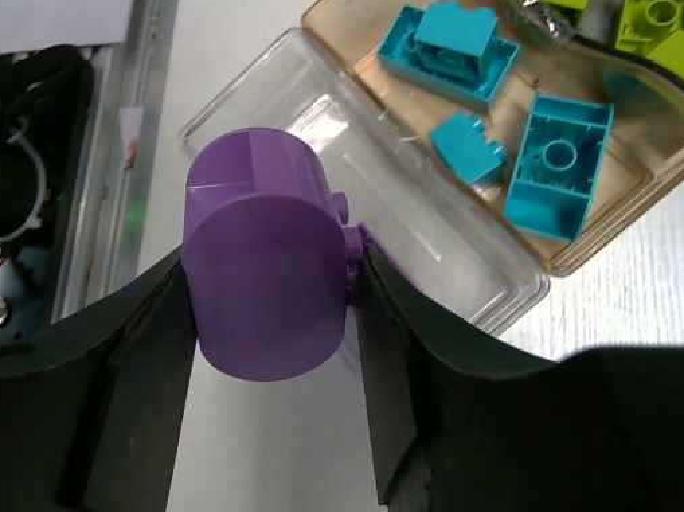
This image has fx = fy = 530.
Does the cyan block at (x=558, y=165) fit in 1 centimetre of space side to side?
No.
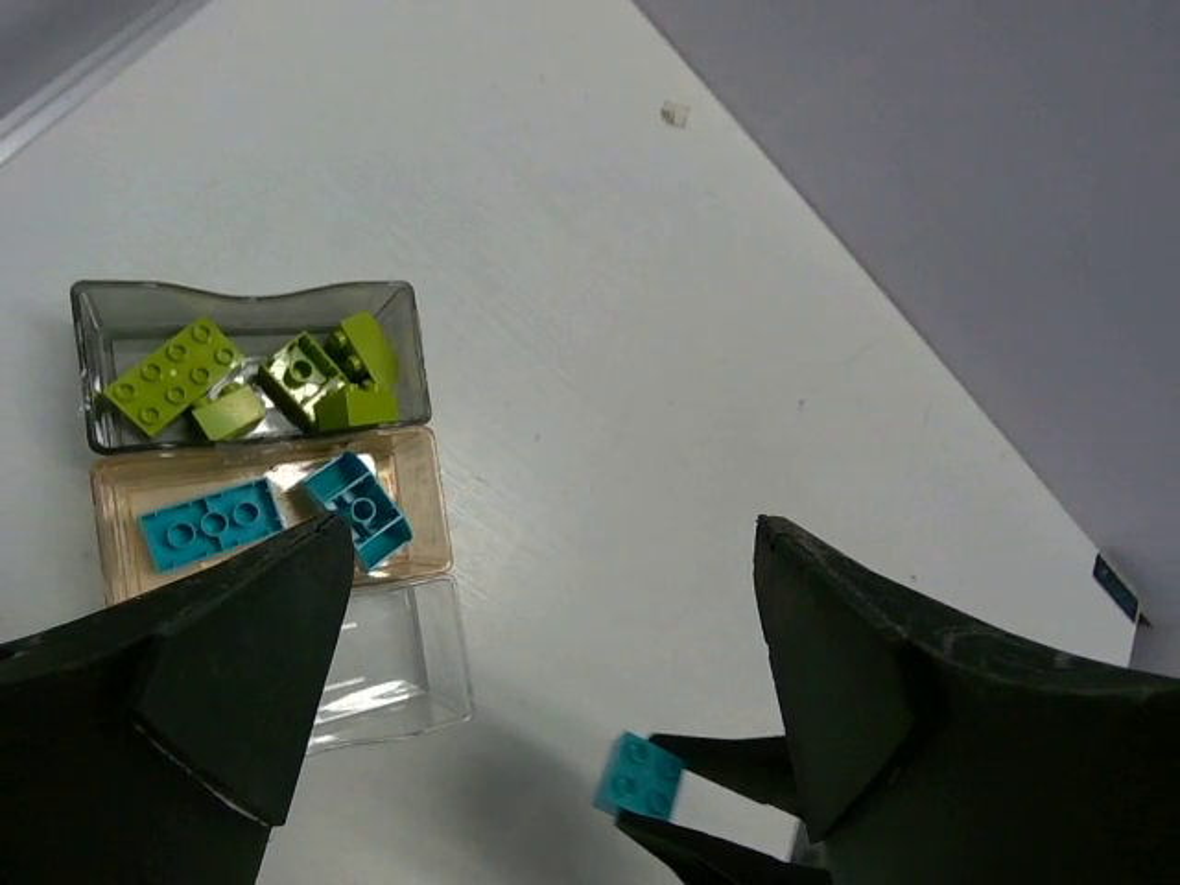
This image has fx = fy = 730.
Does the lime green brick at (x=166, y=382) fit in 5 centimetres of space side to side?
Yes.
